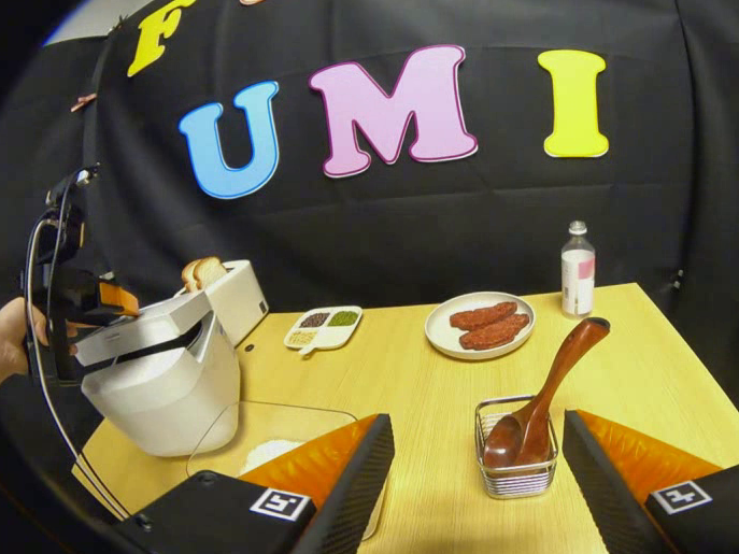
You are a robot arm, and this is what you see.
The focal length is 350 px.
the spot at (429, 272) depth (cm)	82.5
the spot at (286, 64) → the spot at (429, 272) length (cm)	69.6
d(the spot at (243, 228), the spot at (441, 493)) (cm)	81.0
